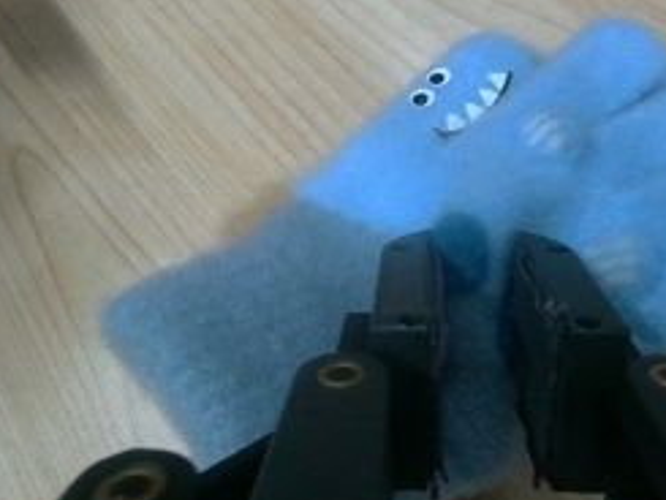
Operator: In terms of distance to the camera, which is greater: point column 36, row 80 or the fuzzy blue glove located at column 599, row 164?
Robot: Point column 36, row 80
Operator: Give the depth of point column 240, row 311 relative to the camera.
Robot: 10.6 cm
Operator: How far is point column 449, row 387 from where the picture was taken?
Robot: 9.1 cm
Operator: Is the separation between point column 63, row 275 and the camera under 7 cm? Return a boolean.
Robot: False
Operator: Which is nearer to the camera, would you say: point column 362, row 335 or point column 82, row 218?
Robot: Point column 362, row 335
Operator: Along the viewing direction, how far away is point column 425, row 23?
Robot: 15.1 cm
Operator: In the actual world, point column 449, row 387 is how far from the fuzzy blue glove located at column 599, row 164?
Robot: 4.5 cm
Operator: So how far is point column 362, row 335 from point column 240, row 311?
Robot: 3.2 cm
